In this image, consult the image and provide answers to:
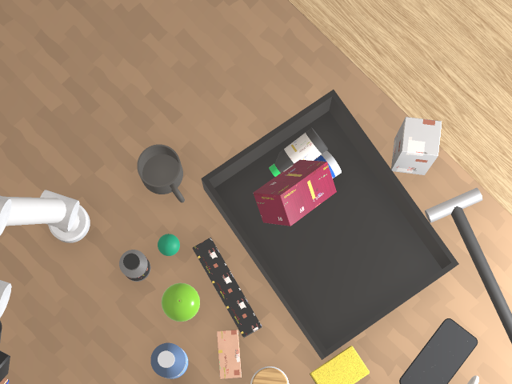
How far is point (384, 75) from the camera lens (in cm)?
325.8

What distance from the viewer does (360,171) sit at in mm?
2475

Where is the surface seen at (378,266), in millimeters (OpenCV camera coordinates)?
(236, 144, 2444)

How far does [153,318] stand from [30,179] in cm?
36.4

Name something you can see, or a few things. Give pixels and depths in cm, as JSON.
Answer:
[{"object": "hammer", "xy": [474, 249], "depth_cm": 242.7}, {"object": "mug", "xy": [161, 170], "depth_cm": 247.5}]

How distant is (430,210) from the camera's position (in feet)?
8.01

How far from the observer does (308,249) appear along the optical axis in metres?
2.45

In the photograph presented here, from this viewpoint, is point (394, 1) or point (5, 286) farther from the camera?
point (394, 1)

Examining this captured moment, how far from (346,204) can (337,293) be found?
0.569ft

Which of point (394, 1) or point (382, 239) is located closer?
point (382, 239)

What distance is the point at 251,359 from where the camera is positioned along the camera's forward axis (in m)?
2.42

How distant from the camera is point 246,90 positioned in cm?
250.6

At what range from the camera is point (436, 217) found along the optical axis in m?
2.44

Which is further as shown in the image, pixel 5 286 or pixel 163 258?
pixel 163 258

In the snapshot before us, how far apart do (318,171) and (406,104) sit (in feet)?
3.18

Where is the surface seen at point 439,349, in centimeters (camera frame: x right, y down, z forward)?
(34.9, 29.8, 241.2)

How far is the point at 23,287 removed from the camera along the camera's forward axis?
244.2cm

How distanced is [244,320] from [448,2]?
1269 mm
